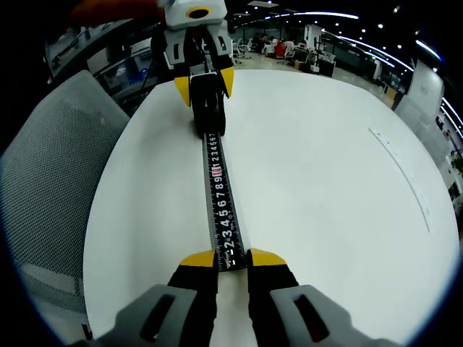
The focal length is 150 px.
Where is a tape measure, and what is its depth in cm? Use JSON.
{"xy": [224, 224], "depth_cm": 12.9}
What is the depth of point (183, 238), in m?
0.136
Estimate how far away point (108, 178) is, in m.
0.186
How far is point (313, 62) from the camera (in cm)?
296.4
